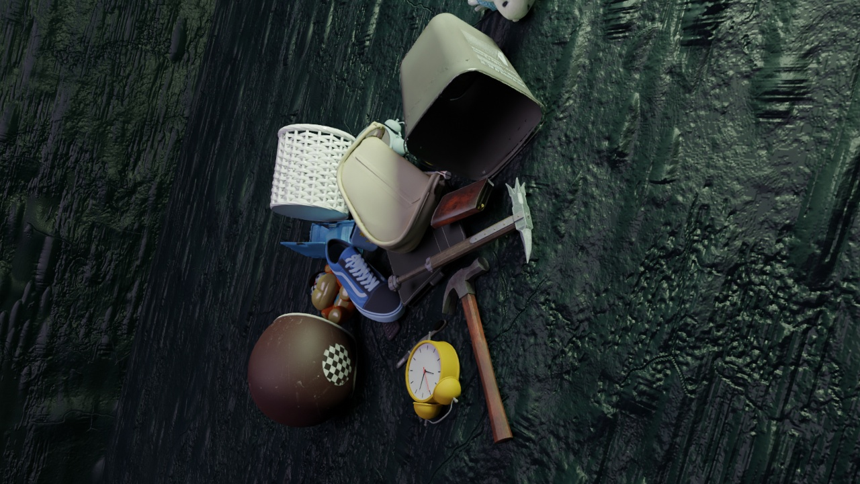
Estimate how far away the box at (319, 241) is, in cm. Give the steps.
Opposite edges: (295, 251), (354, 221)
True size ≈ 15.7 cm
Apparent size = √((354 − 295)² + (251 − 221)²) = 66 px
Focal length ≈ 620 px
Depth = focal length × true size ÷ apparent size = 620 × 15.7 ÷ 66 = 147.5 cm
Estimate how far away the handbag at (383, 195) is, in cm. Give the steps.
Opposite edges: (343, 155), (427, 228)
True size ≈ 21.9 cm
Apparent size = √((427 − 343)² + (228 − 155)²) = 111 px
Depth = focal length × true size ÷ apparent size = 620 × 21.9 ÷ 111 = 122.3 cm
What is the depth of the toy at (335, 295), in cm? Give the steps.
Opposite edges: (314, 276), (345, 320)
True size ≈ 12.3 cm
Apparent size = √((345 − 314)² + (320 − 276)²) = 54 px
Depth = focal length × true size ÷ apparent size = 620 × 12.3 ÷ 54 = 141.2 cm
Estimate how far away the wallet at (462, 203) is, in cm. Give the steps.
Opposite edges: (432, 215), (491, 190)
True size ≈ 11.3 cm
Apparent size = √((491 − 432)² + (215 − 190)²) = 64 px
Depth = focal length × true size ÷ apparent size = 620 × 11.3 ÷ 64 = 109.5 cm
